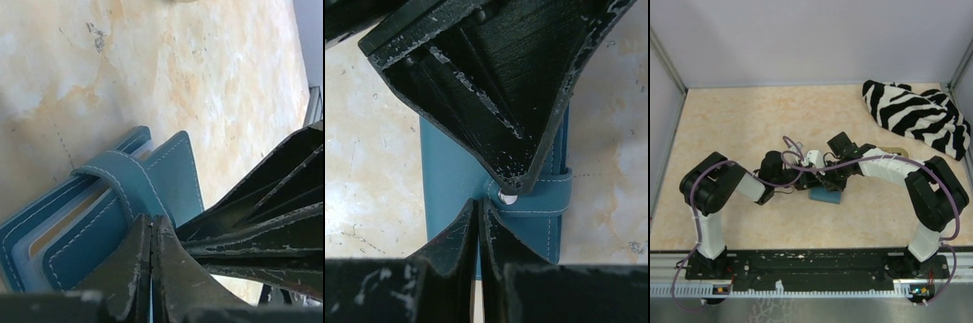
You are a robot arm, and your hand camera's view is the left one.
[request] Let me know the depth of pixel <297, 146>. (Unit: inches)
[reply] Approximately 6.4 inches.
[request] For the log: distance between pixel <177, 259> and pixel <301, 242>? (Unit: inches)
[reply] Approximately 1.8 inches.
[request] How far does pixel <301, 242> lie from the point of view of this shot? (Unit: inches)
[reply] Approximately 4.9 inches.
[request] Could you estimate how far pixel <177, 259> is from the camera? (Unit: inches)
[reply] Approximately 3.9 inches.
